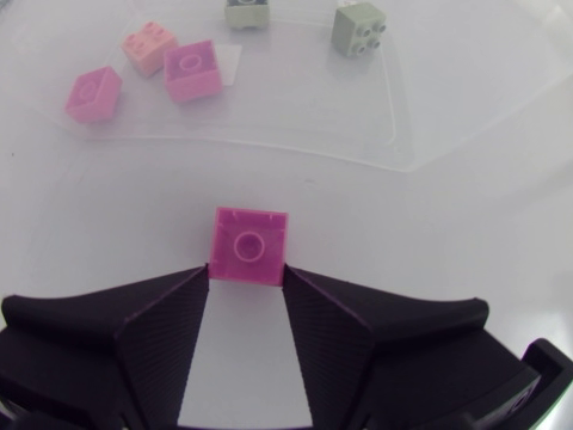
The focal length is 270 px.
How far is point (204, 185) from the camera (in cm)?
14.6
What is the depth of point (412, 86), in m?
0.15
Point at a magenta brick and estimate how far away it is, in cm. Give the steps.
Pixel: (250, 244)
Endpoints: (211, 242), (284, 250)
Span in pixels = √((284 − 211)² + (250 − 242)²) = 73 px
Physical span ≈ 3.0 cm
Distance = focal length × physical span / span in pixels = 270 × 3.0 / 73 = 11.1 cm
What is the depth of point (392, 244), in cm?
12.9
